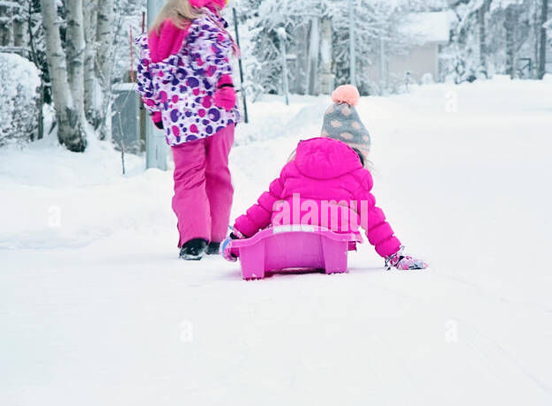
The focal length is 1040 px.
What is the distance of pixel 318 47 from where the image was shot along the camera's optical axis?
4419 centimetres

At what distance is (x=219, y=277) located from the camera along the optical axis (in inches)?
229

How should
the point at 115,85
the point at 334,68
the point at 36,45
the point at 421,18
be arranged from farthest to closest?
the point at 421,18 → the point at 334,68 → the point at 115,85 → the point at 36,45

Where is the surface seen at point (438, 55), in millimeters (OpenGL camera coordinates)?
(9888, 8950, -62987)

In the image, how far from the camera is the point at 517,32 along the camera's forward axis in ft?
223

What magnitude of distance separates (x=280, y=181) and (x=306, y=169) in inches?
6.4

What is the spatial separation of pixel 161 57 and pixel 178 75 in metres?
0.17

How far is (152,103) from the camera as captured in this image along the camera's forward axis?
271 inches

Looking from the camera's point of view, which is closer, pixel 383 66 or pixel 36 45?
pixel 36 45

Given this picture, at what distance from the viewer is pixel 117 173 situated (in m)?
14.6

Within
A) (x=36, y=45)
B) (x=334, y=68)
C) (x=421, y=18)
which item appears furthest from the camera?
(x=421, y=18)

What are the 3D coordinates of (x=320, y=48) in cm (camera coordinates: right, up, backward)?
(179, 612, -4157)

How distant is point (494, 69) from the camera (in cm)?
6945

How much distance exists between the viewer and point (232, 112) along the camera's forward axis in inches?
270

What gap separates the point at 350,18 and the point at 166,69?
28.2 meters

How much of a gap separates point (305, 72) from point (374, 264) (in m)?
43.2

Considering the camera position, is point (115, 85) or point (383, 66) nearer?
point (115, 85)

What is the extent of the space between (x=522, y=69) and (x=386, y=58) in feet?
57.8

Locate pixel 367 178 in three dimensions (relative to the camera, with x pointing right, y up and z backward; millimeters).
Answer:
(534, 141, -6034)

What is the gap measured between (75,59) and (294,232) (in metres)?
10.8

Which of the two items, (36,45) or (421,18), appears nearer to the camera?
(36,45)

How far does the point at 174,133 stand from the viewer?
675 centimetres

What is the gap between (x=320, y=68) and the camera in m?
41.8
